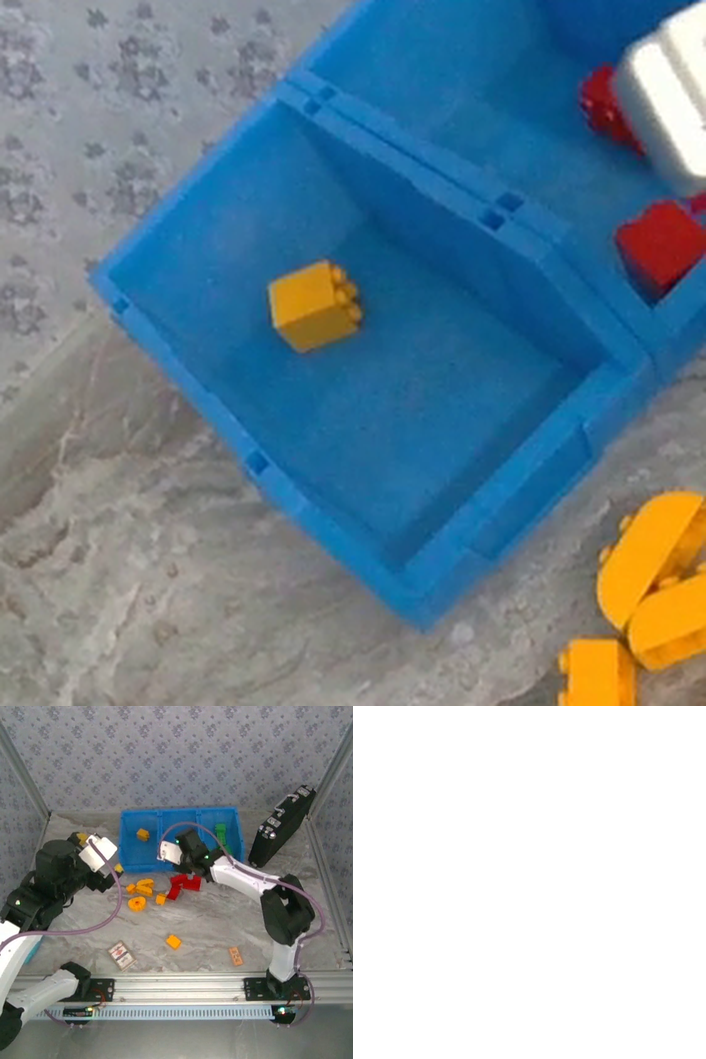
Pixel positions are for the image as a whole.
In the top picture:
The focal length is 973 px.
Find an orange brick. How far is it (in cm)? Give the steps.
Location: (312, 305)
Edge pixels: (272, 323), (357, 290)
Size in the image = √((357 − 272)² + (323 − 290)²) = 91 px
Real size ≈ 5.3 cm
Distance = focal length × real size / size in the image = 973 × 5.3 / 91 = 56.7 cm
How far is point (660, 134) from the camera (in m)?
0.246
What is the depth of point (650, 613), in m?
0.377
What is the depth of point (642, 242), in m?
0.450
